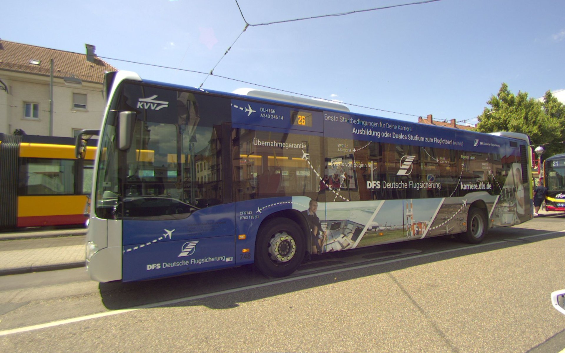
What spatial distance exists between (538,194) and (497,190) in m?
9.78

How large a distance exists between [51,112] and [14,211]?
18.3 meters

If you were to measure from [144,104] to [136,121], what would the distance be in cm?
24

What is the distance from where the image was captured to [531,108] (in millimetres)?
36329

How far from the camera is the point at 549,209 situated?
16076 millimetres

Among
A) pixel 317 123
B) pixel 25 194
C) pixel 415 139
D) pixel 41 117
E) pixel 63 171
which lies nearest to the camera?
pixel 317 123

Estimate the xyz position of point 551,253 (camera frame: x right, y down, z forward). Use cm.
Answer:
(573, 153, 621)

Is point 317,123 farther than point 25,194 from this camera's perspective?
No

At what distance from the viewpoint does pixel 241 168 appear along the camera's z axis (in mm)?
6429

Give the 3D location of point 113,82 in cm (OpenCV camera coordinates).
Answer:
(-224, -121, 379)

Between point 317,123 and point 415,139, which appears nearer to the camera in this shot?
point 317,123

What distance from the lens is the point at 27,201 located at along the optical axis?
9681mm

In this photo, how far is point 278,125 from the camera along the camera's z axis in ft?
15.6

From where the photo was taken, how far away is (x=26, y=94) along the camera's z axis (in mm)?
23254

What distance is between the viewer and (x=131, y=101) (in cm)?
368

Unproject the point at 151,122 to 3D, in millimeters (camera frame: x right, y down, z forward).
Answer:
(-1797, -728, 3897)

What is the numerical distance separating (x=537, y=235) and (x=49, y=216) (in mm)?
15397

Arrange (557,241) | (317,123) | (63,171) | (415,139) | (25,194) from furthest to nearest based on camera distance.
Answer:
(63,171)
(25,194)
(557,241)
(415,139)
(317,123)

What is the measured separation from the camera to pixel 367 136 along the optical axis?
584 cm

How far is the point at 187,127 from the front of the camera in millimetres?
4158

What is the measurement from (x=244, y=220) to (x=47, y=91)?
75.6 ft

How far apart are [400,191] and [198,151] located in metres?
4.33

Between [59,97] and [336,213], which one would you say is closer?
[336,213]
